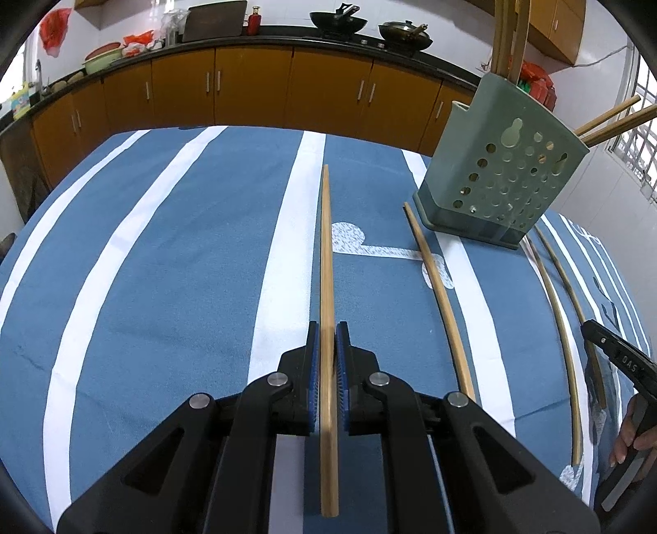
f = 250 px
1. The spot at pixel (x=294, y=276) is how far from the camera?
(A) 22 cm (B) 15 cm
(B) 15 cm
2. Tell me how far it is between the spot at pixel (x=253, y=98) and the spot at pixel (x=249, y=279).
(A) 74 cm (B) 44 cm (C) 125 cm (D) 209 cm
(C) 125 cm
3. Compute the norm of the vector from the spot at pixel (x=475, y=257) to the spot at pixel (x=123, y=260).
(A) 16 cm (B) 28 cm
(B) 28 cm
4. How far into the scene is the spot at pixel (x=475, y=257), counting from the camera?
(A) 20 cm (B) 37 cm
(A) 20 cm
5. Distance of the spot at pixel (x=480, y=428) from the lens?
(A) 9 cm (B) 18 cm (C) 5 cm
(C) 5 cm
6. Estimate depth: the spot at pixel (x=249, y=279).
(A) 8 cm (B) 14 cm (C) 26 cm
(B) 14 cm
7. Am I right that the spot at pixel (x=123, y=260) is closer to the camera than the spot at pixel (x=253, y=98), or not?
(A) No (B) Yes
(B) Yes
